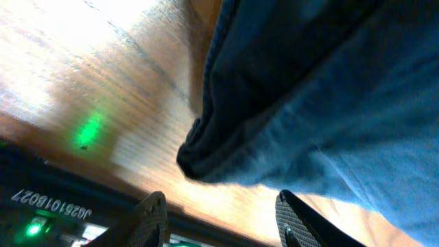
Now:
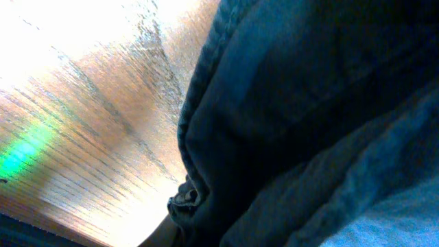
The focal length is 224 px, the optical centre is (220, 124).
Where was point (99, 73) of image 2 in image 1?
[145, 38]
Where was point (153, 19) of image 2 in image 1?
out of view
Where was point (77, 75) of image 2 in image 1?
[129, 44]
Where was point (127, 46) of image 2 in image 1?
[165, 11]
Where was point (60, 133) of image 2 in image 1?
[121, 98]
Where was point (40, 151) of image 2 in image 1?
[108, 117]
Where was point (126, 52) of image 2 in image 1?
[164, 16]
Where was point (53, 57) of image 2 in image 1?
[110, 32]
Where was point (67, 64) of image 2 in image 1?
[121, 35]
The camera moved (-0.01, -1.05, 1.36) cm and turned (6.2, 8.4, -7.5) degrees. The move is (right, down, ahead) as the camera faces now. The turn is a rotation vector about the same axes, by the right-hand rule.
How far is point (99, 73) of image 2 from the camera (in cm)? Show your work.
In image 1: (145, 38)
Lens distortion: small
Corrected for the turn = (145, 38) rotated by (-6.2, -8.4, 7.5) degrees = (121, 49)
Disparity in y = 49 - 73 = -24 px
Pixels from centre = 49 - 124 = -75 px
Depth = (focal length * move down - pixels from centre * move ahead) / disparity = (224 * (-1.05) - (-75) * 1.36) / (-24) = (-235.2 - (-102)) / (-24) = -133.2 / (-24) = 5.5 cm
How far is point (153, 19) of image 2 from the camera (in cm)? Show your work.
In image 1: out of view, so can't triangulate
Depth: about 4.7 cm
